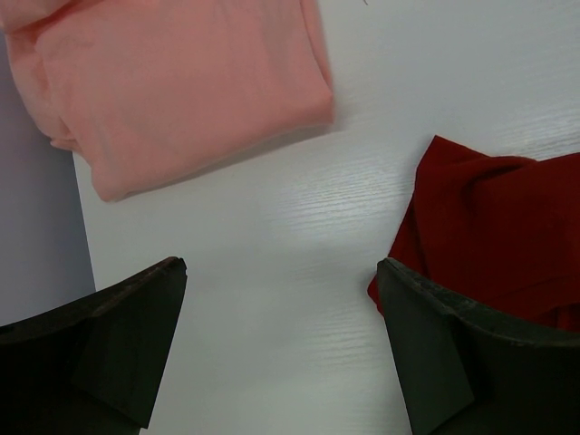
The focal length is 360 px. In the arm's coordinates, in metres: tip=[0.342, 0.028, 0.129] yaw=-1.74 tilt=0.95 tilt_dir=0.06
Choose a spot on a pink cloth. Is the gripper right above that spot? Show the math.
Pink cloth: pixel (156, 88)
Going straight down, the gripper lands at: (333, 248)
Gap right in the image ≈ -0.116 m
Gap up in the image ≈ 0.116 m
Image right, in the arm's axes = (cos(yaw), sin(yaw)) = (cos(-1.74), sin(-1.74)) = (-0.168, -0.986)
Image up, in the arm's axes = (-sin(yaw), cos(yaw)) = (0.986, -0.168)
Move = gap right · image right + gap up · image up = -0.116 · (-0.168, -0.986) + 0.116 · (0.986, -0.168) = (0.134, 0.095) m
New position = tip + move = (0.342, 0.028) + (0.134, 0.095) = (0.476, 0.123) m
Distance to move = √(0.134² + 0.095²) = 0.164 m
Lined up (within 0.02 m)? 0.164 ≥ 0.02, so no
